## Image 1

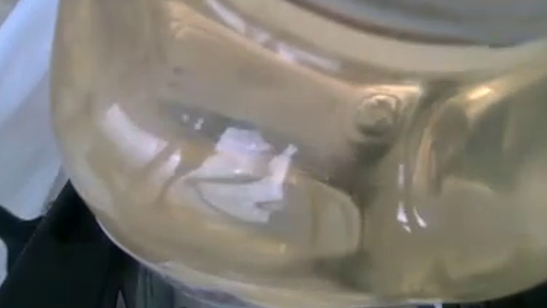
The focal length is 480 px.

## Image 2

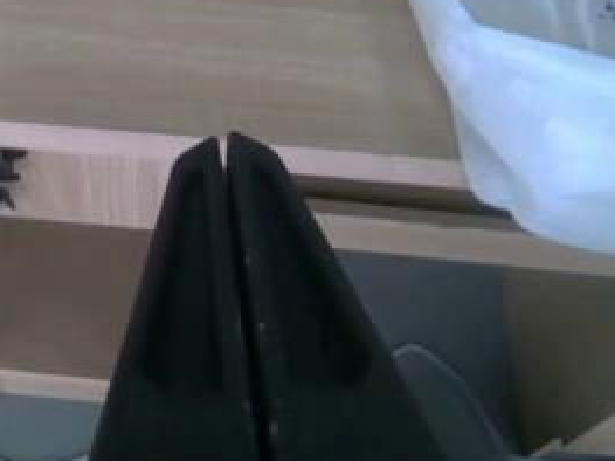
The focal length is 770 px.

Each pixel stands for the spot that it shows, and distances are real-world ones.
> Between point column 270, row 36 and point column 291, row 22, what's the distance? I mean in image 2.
2.3 cm
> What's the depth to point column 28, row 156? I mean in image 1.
27.7 cm
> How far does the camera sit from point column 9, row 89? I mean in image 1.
26.1 cm
